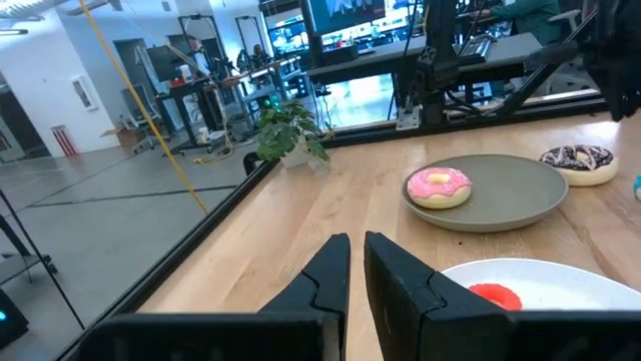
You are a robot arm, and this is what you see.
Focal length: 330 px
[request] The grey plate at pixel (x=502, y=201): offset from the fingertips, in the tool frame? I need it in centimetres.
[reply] 22 cm to the right; 11 cm down; 29 cm forward
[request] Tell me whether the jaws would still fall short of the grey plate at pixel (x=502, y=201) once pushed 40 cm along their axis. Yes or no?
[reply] no
